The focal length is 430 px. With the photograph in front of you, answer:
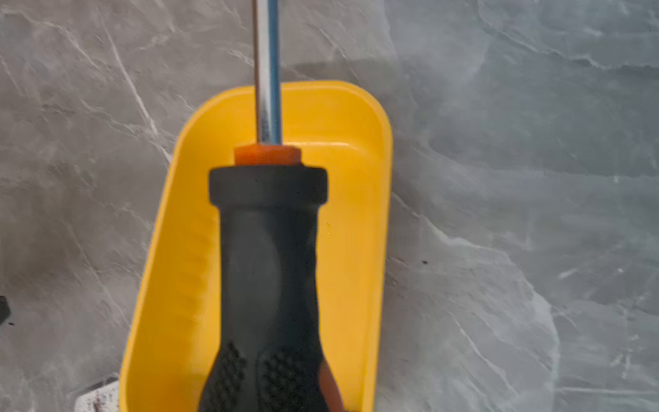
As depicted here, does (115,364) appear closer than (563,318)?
No

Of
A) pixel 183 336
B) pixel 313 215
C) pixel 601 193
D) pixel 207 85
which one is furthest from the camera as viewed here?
pixel 207 85

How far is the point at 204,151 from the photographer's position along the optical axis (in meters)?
0.336

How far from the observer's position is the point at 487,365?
28.0 cm

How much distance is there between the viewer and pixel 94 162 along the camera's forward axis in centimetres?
42.4

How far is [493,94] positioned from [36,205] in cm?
45.4

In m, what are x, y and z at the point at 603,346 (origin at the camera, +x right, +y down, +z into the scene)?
(0.158, 0.076, 0.270)

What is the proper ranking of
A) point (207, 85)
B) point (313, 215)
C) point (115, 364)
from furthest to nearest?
point (207, 85)
point (115, 364)
point (313, 215)

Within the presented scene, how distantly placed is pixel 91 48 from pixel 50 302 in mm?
283

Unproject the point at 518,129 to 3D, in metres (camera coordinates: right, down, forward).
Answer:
(0.133, -0.052, 0.322)

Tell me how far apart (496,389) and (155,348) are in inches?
8.80

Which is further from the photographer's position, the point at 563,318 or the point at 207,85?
the point at 207,85

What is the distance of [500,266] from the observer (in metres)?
0.297

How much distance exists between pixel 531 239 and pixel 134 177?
34.6 centimetres

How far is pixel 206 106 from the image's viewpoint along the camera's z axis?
1.050ft

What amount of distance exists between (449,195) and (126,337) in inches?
11.25

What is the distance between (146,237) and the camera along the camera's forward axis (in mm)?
379

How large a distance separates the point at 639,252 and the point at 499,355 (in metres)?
0.102

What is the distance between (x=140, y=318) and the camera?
27.9cm

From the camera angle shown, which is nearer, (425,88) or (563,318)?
(563,318)

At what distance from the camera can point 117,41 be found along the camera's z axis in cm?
47.4

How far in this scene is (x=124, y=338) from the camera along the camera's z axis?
353 mm

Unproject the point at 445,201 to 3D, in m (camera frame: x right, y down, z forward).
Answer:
(0.081, -0.003, 0.319)
